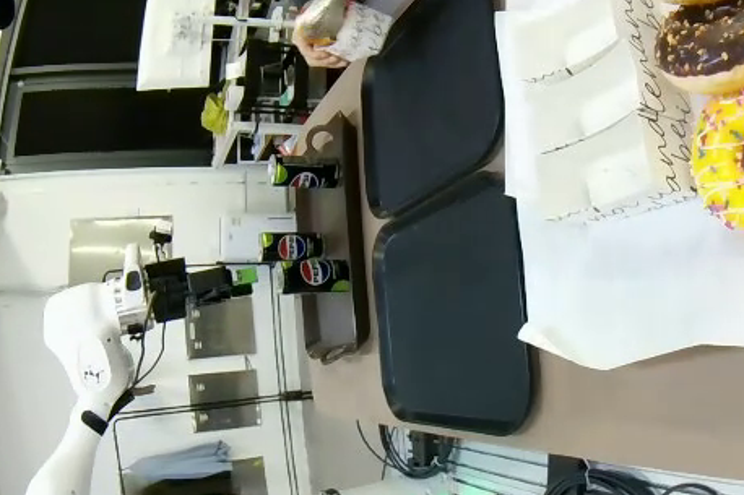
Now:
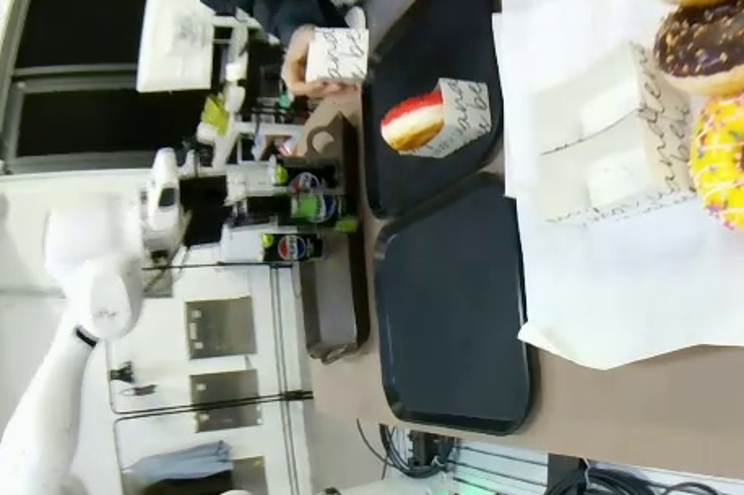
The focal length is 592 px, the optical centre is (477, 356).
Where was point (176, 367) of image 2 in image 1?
[175, 367]
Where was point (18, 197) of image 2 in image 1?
[17, 196]
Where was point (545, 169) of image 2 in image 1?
[544, 168]
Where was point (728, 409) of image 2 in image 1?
[728, 410]
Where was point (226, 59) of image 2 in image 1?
[225, 57]
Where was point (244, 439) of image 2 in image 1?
[243, 439]
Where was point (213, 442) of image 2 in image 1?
[212, 442]
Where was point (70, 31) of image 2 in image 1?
[70, 31]
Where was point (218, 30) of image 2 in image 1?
[217, 28]
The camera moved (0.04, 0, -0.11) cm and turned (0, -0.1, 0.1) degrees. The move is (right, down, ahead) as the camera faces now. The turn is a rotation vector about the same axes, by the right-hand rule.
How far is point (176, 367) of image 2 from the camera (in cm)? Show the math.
Same point in image 1: (175, 367)
Lens distortion: too large to triangulate
Depth ~ 306.5 cm
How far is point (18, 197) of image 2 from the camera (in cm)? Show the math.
Same point in image 1: (17, 196)
Lens distortion: too large to triangulate
Depth ~ 265.3 cm
